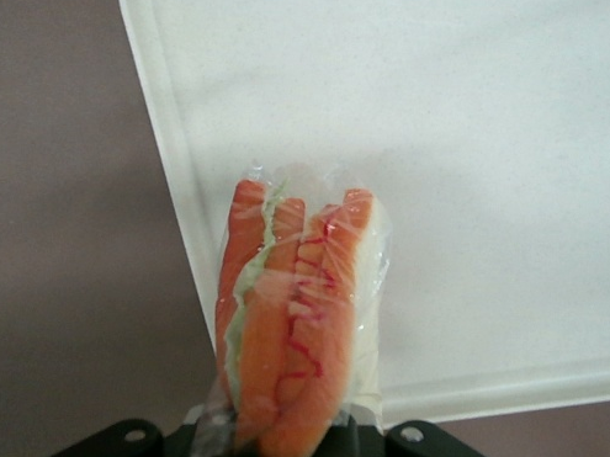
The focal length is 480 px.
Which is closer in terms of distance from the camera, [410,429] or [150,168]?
[410,429]

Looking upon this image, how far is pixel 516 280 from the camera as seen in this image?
24.4cm

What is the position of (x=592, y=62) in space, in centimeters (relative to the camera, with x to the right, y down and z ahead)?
(13.2, -7.6, 21.2)

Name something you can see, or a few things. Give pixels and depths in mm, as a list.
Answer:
- cream tray (520,112): 221 mm
- sandwich (298,322): 121 mm

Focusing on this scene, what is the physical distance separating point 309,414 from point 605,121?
0.203 m

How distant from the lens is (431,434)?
0.353 ft

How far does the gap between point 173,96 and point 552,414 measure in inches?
10.58

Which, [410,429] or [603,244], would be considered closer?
[410,429]

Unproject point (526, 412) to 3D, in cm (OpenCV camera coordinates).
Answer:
(12.7, 10.5, 26.7)

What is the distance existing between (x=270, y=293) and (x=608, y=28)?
19.7 centimetres

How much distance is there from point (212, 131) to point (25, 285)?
0.459 feet

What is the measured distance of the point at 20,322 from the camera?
27.8cm

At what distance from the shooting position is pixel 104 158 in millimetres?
246

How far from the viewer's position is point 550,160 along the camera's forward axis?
0.226 metres

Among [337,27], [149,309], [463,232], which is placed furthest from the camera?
[149,309]

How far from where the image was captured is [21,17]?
23.0 centimetres

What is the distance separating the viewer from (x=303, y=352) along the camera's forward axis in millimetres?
115

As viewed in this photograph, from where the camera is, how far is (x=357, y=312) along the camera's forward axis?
0.430 feet
